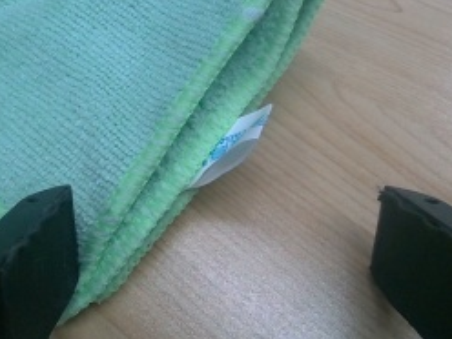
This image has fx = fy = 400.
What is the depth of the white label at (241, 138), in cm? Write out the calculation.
Real size ≈ 2.4 cm
Endpoints: (203, 185), (269, 105)
Size in pixels = √((269 - 203)² + (185 - 105)²) = 104 px
Distance from the camera = focal length × real size / size in pixels = 400 × 2.4 / 104 = 9.2 cm
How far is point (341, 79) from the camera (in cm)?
13.5
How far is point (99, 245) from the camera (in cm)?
8.8
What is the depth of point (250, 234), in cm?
10.8
